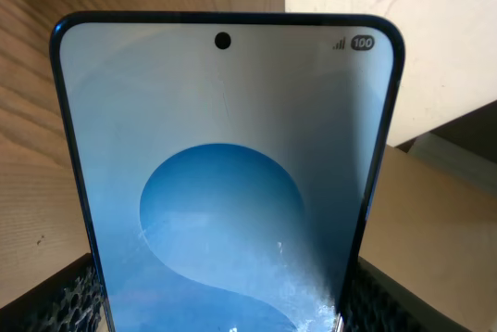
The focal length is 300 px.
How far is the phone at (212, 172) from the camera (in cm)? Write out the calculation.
Actual size ≈ 7.9 cm
Endpoints: (74, 172), (377, 172)
Size in pixels = 377 - 74 = 303 px
Distance from the camera = focal length · actual size / size in pixels = 300 · 7.9 / 303 = 7.8 cm
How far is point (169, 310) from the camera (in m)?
0.097
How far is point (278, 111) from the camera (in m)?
0.073
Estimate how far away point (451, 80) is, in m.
0.468
